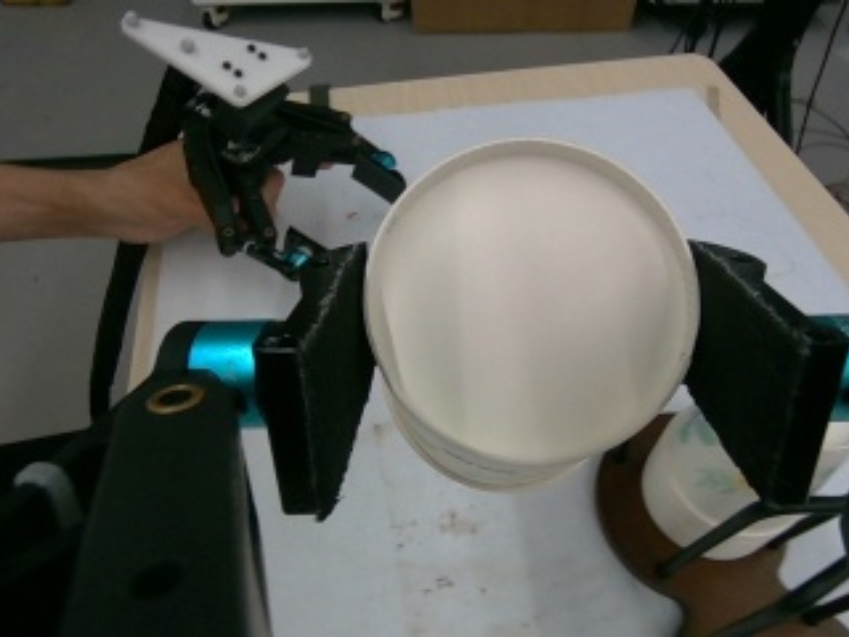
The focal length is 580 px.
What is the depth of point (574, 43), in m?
1.866
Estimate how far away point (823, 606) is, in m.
0.274
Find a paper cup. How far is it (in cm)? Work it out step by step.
Pixel: (529, 319)
Edge pixels: (479, 146), (583, 458)
Size in pixels = sqrt((583 - 479)^2 + (458 - 146)^2) = 329 px
Real size ≈ 5.8 cm
Depth = focal length * real size / size in pixels = 580 * 5.8 / 329 = 10.2 cm
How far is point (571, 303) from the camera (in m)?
0.104
